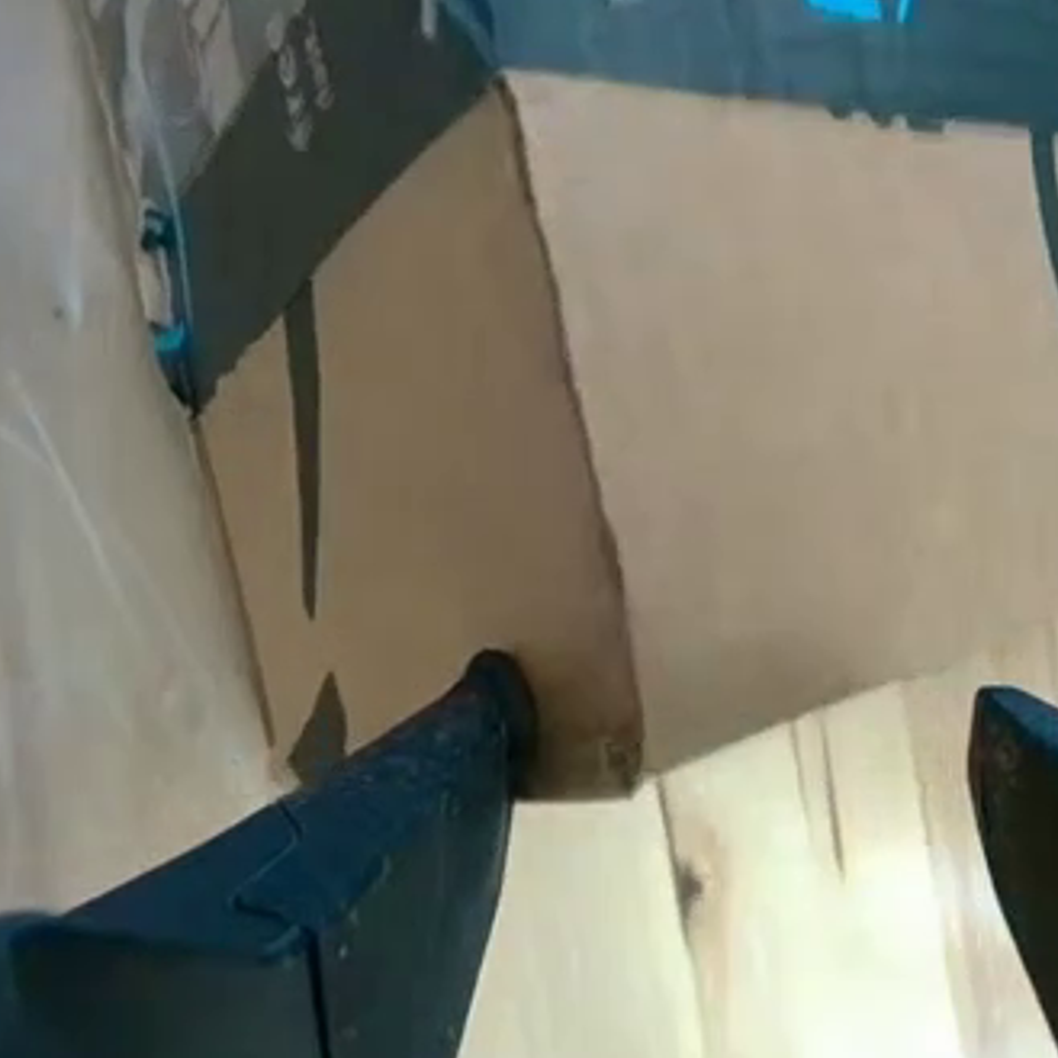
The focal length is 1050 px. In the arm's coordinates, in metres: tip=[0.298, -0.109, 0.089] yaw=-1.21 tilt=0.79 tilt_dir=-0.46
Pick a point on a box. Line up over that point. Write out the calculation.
Box: pixel (792, 310)
Spot straight below the gripper: (722, 741)
Offset right in the image ~ 0.006 m
Offset up in the image ~ 0.047 m
Image right, in the arm's axes = (cos(yaw), sin(yaw)) = (cos(-1.21), sin(-1.21)) = (0.353, -0.936)
Image up, in the arm's axes = (-sin(yaw), cos(yaw)) = (0.936, 0.353)
Move = offset right * image right + offset up * image up = 0.006 * (0.353, -0.936) + 0.047 * (0.936, 0.353) = (0.046, 0.011) m
Target = tip + move = (0.298, -0.109) + (0.046, 0.011) = (0.344, -0.098) m
Length of the move = sqrt(0.046**2 + 0.011**2) = 0.047 m
Lined up before moving (within 0.02 m)? 0.047 >= 0.02, so no
